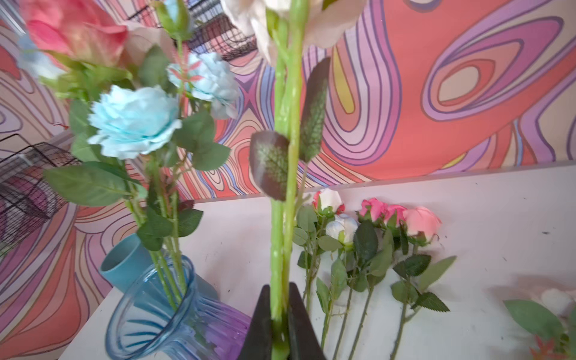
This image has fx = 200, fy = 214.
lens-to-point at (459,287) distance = 30.1 centimeters.
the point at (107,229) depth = 66.8 centimeters.
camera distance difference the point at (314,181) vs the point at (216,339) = 35.3 centimeters.
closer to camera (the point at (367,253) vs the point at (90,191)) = The point at (90,191).
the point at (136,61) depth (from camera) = 21.6 centimeters.
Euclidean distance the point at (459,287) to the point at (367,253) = 12.9 centimeters.
